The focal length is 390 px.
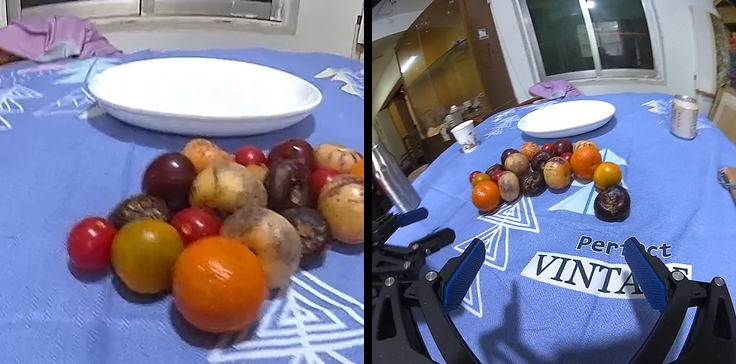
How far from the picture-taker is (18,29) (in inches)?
43.68

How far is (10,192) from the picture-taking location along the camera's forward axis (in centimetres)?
29.1

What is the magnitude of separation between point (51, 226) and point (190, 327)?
12.4cm

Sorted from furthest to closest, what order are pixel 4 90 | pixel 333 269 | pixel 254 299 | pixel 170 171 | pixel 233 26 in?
pixel 233 26
pixel 4 90
pixel 170 171
pixel 333 269
pixel 254 299

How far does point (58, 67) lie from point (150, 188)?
0.46 metres

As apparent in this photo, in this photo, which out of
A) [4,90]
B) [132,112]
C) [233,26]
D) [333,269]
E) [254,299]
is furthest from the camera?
[233,26]

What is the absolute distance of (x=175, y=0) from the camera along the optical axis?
148.8cm

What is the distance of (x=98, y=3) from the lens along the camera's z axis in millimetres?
1466

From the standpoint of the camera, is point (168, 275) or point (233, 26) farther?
point (233, 26)

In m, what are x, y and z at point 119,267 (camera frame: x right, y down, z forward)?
(-0.031, 0.042, 0.190)

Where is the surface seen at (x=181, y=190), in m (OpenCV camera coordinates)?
(0.000, 0.005, 0.254)

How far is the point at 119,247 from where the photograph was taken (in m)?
0.19

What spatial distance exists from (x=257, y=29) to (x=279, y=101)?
1.16m

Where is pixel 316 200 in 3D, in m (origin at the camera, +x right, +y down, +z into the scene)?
(0.093, 0.011, 0.261)

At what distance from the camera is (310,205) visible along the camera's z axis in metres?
0.26

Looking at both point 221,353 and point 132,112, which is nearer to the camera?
point 221,353

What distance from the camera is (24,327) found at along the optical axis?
6.97 inches

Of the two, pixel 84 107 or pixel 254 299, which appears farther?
pixel 84 107

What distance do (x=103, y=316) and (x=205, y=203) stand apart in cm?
8.9

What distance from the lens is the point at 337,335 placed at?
17.6 cm

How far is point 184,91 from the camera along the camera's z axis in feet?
1.60

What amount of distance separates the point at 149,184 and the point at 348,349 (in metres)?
0.16

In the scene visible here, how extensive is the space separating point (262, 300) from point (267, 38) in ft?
4.98
